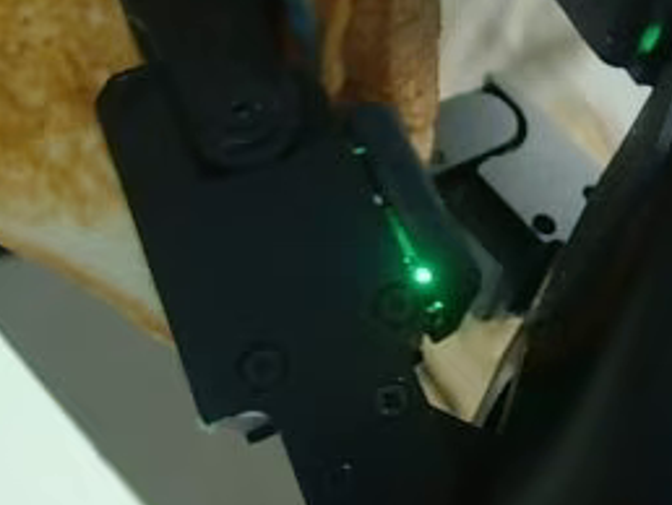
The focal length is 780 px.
- Who's closer to the camera, the point at 402,462 or the point at 76,324?
a: the point at 76,324 b: the point at 402,462
- b: the point at 402,462
- Compute the depth of the point at 358,433 in camera coordinates.
a: 7.3cm b: 12.8cm
- a: 7.3cm
- How far away from the viewer does the point at 240,355 sit?
a: 4.3cm b: 7.6cm
- b: 7.6cm
